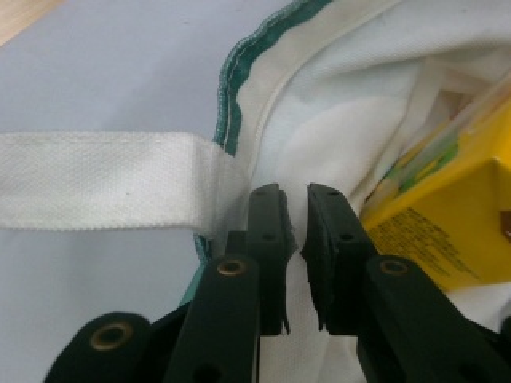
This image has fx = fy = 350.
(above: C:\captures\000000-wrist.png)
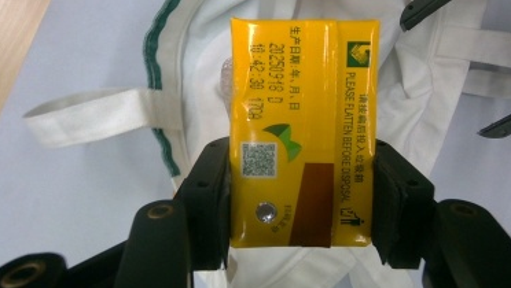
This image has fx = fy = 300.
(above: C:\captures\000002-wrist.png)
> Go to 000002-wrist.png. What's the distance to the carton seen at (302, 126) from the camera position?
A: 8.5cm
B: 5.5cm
A
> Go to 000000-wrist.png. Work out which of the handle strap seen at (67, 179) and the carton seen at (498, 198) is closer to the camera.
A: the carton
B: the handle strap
B
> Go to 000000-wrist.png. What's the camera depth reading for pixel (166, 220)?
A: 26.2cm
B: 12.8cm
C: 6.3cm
C
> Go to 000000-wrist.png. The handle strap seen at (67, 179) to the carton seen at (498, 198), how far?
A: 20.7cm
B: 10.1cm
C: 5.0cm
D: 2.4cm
B
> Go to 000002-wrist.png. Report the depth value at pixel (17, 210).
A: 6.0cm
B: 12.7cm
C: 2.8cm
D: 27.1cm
D
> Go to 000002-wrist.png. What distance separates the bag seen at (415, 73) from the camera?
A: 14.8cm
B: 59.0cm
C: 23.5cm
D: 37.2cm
C
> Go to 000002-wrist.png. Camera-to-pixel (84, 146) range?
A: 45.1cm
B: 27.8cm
B
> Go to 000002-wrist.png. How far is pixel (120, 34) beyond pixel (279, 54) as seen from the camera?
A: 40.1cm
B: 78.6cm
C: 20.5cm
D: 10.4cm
C
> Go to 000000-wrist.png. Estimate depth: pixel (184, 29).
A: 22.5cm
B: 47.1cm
A
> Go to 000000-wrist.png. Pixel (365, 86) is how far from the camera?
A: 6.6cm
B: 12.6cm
B
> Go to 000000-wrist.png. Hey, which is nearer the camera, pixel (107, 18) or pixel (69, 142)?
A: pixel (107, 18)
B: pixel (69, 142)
B
